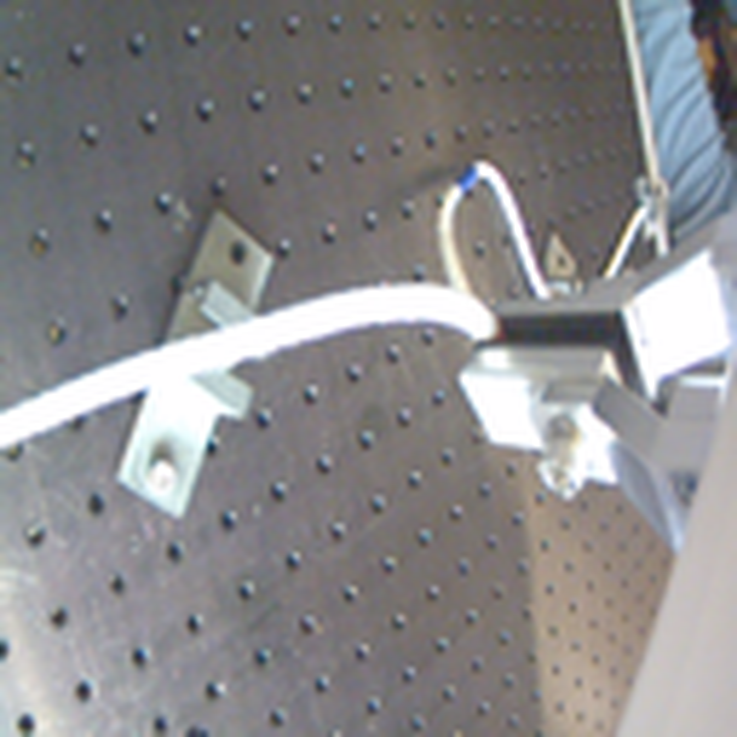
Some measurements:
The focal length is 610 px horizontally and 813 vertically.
need distance the clip located at [181, 434] to the point at [54, 526]
I need it in mm. Number only.

55

Pick the nearer of the point at [25, 77] and the point at [164, 146].

point at [25, 77]

How much more distant than the clip located at [181, 434] is the point at [365, 244]? I need it in mm. Number only.

60

Between the point at [388, 261] and the point at [365, 244], what's the distance? I need it in mm. Number only.

15

